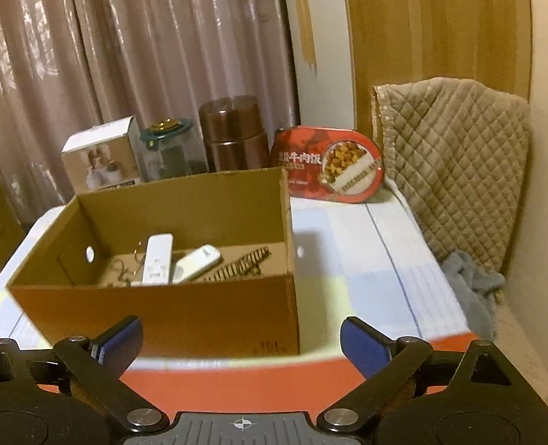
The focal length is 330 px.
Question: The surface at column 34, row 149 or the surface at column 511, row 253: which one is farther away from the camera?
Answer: The surface at column 34, row 149.

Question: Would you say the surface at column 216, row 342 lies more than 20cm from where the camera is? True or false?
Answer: True.

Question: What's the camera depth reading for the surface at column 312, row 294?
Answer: 43.2cm.

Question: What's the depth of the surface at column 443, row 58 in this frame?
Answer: 58.9cm.

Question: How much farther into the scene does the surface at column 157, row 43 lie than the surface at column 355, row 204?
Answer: 67.2cm.

